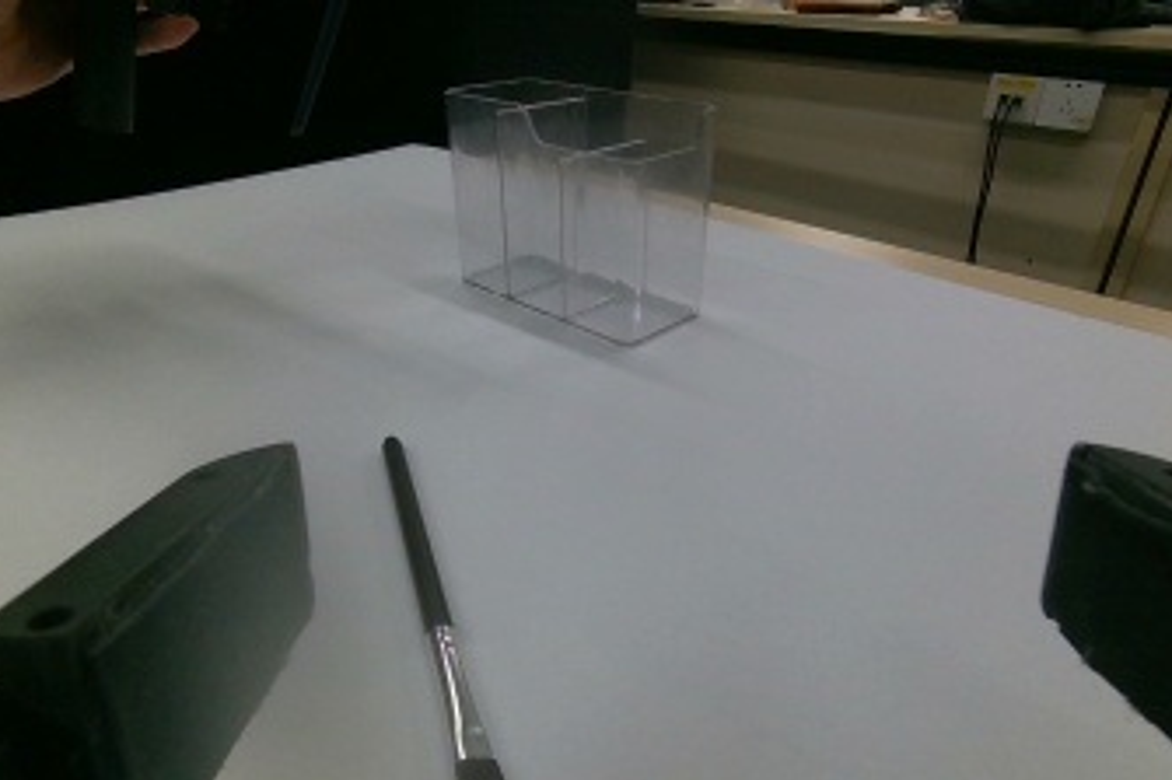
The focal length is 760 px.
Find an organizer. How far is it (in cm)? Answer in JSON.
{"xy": [582, 162], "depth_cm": 32.5}
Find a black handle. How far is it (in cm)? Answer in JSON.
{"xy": [407, 501], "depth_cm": 24.6}
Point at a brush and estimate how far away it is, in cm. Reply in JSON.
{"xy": [477, 771], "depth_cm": 16.4}
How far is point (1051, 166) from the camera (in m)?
1.34
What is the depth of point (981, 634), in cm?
20.4
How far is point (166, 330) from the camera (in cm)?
37.3
